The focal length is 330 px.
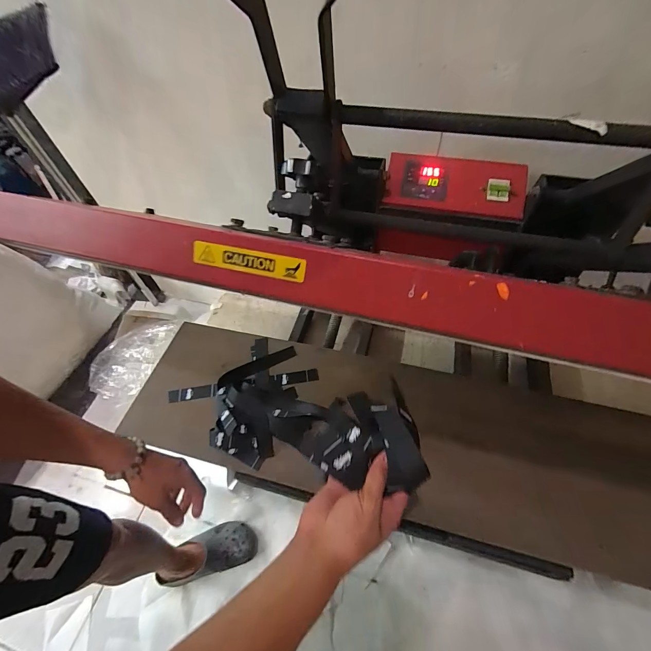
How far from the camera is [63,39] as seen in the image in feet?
2.516

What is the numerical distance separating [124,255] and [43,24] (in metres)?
0.682

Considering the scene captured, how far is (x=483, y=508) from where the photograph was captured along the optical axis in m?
0.504

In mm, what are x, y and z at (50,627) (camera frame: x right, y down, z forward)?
(-722, 792, 868)

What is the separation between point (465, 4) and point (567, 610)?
1.260 meters

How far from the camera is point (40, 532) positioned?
1.550 feet

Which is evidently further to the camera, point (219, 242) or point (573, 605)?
point (573, 605)

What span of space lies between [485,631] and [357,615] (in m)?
0.309

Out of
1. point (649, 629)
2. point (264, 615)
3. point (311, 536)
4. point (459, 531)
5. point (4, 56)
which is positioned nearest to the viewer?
point (264, 615)

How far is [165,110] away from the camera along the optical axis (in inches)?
34.56

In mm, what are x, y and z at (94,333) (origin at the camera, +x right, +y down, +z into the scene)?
(-963, 33, 1379)

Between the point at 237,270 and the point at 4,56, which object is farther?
the point at 4,56

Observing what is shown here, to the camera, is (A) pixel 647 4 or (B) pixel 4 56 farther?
(B) pixel 4 56

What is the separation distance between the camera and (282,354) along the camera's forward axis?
0.687 metres

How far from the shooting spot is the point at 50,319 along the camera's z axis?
3.953 ft

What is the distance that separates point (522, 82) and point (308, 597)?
0.859m

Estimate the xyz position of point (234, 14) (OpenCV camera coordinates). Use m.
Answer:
(-0.154, -0.526, 0.558)

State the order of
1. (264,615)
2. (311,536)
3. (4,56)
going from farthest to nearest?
1. (4,56)
2. (311,536)
3. (264,615)

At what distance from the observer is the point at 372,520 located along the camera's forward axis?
309mm

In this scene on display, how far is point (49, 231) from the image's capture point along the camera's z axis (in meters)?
0.347

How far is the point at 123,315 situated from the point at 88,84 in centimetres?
81.3

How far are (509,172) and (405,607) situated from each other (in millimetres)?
1042

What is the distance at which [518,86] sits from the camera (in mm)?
633
